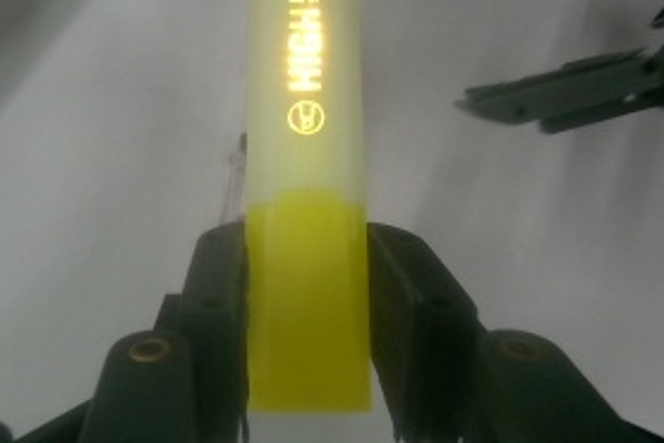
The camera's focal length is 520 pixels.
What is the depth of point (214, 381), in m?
0.072
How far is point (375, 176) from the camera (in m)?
0.182
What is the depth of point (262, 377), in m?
0.081
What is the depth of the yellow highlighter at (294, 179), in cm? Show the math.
Real span ≈ 2.0 cm
Edges: (248, 179), (363, 179)
Span in the image = 363 − 248 = 115 px
Depth = focal length × real span ÷ span in the image = 520 × 2.0 ÷ 115 = 9.0 cm
